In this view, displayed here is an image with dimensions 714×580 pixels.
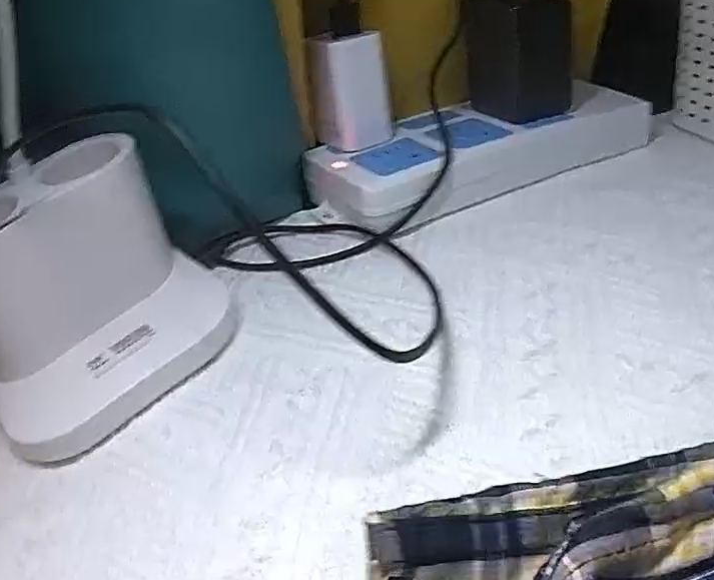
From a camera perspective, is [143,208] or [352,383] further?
[143,208]

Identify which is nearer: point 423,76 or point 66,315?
point 66,315

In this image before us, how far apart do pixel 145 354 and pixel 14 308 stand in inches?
2.25

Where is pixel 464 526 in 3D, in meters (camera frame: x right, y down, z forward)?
(0.023, 0.052, 0.127)

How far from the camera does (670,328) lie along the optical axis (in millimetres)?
202

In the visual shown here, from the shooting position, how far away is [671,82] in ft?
1.148

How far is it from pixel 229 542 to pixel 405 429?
6.3 cm

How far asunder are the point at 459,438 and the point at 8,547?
0.154m

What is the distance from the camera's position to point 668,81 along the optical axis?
13.79 inches

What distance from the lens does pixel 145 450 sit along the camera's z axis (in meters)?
0.194

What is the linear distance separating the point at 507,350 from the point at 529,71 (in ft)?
0.536

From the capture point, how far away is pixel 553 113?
1.014ft

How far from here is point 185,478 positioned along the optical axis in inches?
7.11

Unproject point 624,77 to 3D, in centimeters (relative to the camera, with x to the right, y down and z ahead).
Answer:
(16.4, -14.8, 36.3)

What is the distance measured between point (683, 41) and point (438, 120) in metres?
0.169

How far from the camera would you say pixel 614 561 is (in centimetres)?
11.0

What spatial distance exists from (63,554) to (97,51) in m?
0.173

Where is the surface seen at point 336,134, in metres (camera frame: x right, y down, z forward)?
(-0.012, -0.077, 0.298)

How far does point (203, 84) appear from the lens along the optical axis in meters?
0.235

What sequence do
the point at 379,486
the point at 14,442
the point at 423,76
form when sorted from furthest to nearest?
the point at 423,76 → the point at 14,442 → the point at 379,486

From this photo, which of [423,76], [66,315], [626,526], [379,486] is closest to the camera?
[626,526]

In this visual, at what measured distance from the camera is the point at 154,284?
0.250 metres
